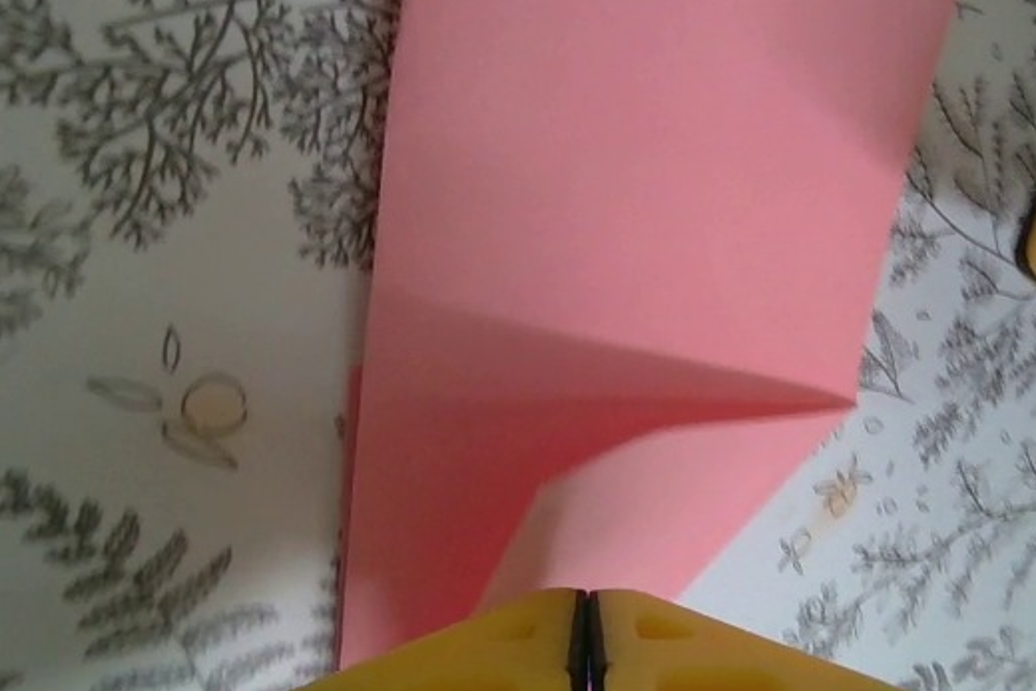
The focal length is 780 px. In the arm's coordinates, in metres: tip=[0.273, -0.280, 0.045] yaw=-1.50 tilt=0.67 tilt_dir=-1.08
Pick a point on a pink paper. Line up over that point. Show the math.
Pink paper: at (668, 58)
Going straight down, the gripper lands at: (475, 537)
Error right in the picture: about 0.035 m
Error up in the picture: about 0.071 m
Picture right, in the arm's axes = (cos(yaw), sin(yaw)) = (cos(-1.50), sin(-1.50)) = (0.071, -0.997)
Picture up, in the arm's axes = (-sin(yaw), cos(yaw)) = (0.997, 0.071)
Move = error right * picture right + error up * picture up = 0.035 * (0.071, -0.997) + 0.071 * (0.997, 0.071) = (0.073, -0.030) m
Target = tip + move = (0.273, -0.280) + (0.073, -0.030) = (0.346, -0.310) m
Length of the move = sqrt(0.073^2 + (-0.030)^2) = 0.079 m
Already lined up (within 0.02 m)? 0.079 >= 0.02, so no
